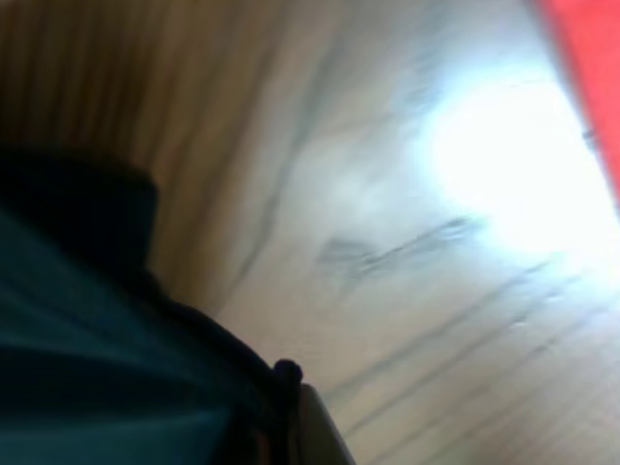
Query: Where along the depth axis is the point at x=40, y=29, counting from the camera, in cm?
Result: 11.6 centimetres
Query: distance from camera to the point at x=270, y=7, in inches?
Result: 4.5 inches
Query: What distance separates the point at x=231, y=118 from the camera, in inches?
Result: 5.1 inches
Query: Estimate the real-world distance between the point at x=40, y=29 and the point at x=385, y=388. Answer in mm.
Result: 148 millimetres
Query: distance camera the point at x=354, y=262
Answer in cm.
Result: 15.7 centimetres
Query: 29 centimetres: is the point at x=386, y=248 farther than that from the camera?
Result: no
